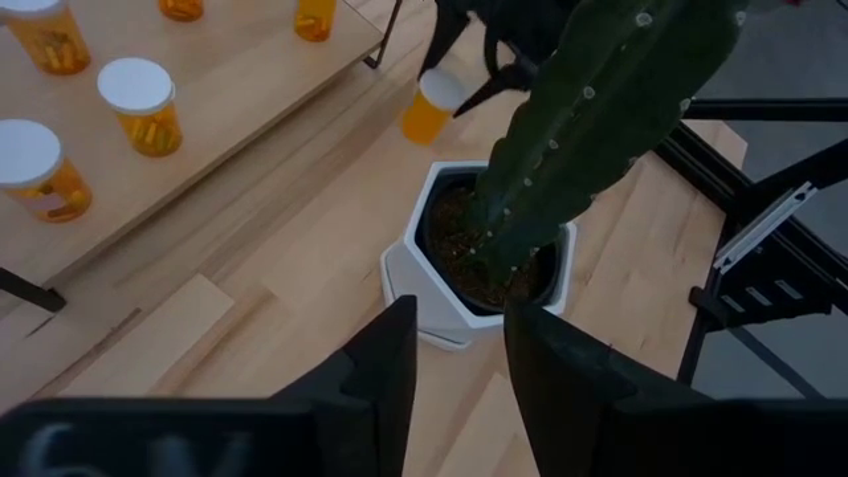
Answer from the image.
### To get the tool pointing straight at the cactus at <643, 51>, which way do I go and by how much?
A. 71 mm left / 68 mm down
B. 71 mm left / 68 mm up
C. 71 mm right / 68 mm up
D. 71 mm right / 68 mm down
C

### How far should you strafe to line up with the white cap at <31, 146>?
A. 254 mm left
B. 254 mm right
A

### Project the fingertip-to-white cap at <31, 146> vector onto the approach axis: how long is it?
A. 168 mm
B. 329 mm
C. 644 mm
D. 1259 mm
A

### Along the line the hand is pointing, how far ahead of the fingertips does the cactus lie?
A. 78 mm
B. 564 mm
C. 151 mm
D. 292 mm
A

